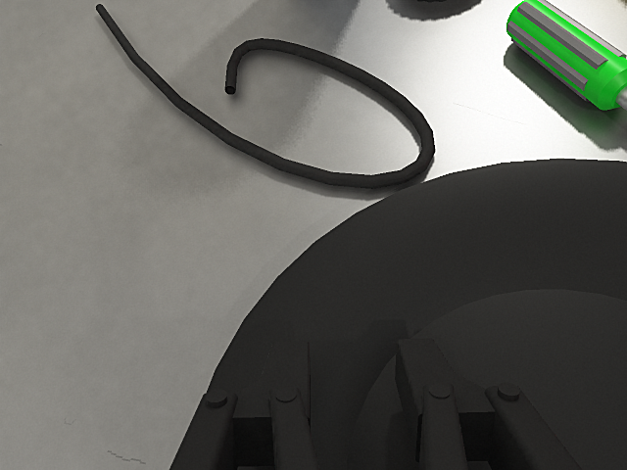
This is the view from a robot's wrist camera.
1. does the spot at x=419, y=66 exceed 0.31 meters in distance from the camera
No
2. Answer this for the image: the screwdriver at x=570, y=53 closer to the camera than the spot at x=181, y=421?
No
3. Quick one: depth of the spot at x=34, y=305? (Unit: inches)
7.9 inches
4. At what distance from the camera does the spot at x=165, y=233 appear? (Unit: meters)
0.207 meters
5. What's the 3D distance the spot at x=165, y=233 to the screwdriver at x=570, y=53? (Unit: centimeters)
16.9 centimeters
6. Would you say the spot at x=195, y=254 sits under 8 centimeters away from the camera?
No
